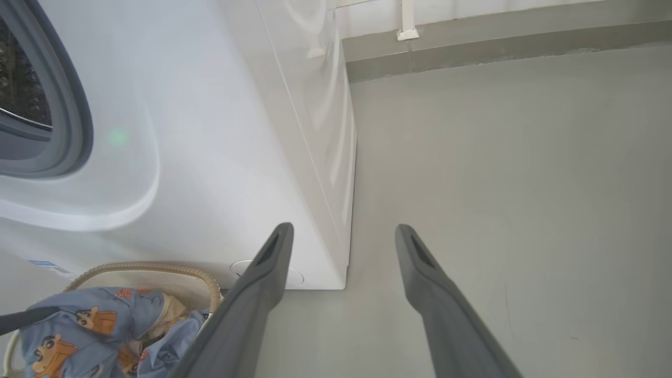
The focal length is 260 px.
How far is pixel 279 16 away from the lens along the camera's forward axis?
194 millimetres

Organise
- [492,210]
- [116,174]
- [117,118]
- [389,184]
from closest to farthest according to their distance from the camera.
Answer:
[117,118]
[116,174]
[492,210]
[389,184]

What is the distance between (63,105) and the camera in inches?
7.72

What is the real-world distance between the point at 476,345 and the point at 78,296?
0.43 metres

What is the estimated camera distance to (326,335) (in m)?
0.37

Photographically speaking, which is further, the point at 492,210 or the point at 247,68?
the point at 492,210

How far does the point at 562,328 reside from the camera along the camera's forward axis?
0.32 meters

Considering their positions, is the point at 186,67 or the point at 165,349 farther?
the point at 165,349

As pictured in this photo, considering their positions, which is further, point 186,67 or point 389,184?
point 389,184

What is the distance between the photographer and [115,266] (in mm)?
375

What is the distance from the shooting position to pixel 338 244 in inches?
14.11

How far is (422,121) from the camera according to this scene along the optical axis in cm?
67.4

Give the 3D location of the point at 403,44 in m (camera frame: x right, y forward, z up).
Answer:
(0.221, 0.839, 0.477)

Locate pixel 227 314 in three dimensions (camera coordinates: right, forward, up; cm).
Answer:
(-2.7, 6.4, -3.1)

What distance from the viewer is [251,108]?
0.553 ft

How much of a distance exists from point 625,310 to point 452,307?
43.3 centimetres

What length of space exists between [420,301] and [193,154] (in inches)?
7.73

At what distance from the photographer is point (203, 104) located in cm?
16.9

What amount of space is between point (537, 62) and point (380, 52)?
0.47 meters

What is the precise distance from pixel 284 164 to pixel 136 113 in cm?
11.9

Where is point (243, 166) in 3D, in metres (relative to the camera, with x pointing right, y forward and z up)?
(-0.074, 0.209, 0.019)

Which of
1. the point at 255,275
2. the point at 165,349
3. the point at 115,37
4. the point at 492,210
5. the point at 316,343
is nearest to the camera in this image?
the point at 255,275

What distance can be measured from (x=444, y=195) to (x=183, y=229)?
17.15 inches
